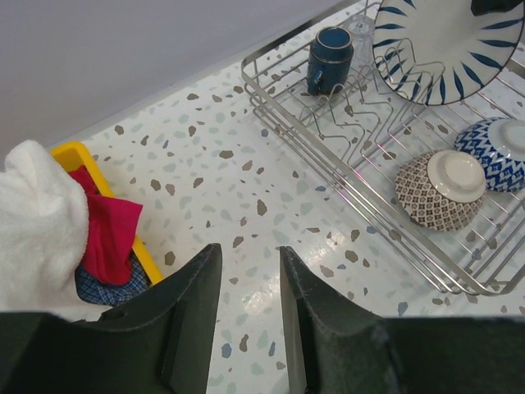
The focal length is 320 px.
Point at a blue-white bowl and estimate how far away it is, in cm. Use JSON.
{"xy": [495, 139], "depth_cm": 42.6}
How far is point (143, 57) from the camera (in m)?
0.481
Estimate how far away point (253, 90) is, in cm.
54.2
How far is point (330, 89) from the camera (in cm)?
50.3
